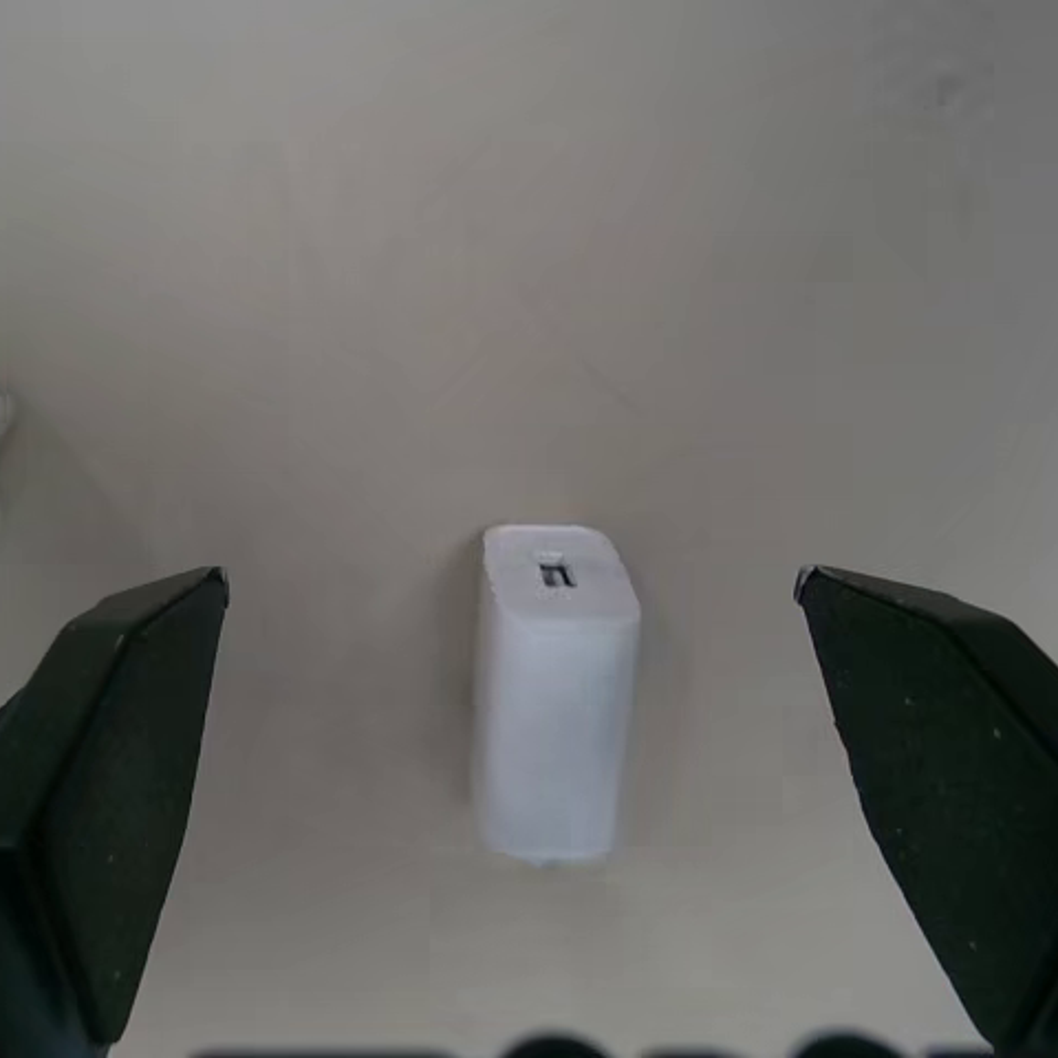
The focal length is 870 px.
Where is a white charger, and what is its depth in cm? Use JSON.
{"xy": [554, 717], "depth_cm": 11.1}
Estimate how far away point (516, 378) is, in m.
0.120
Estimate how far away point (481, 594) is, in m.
0.126
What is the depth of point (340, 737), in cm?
13.7
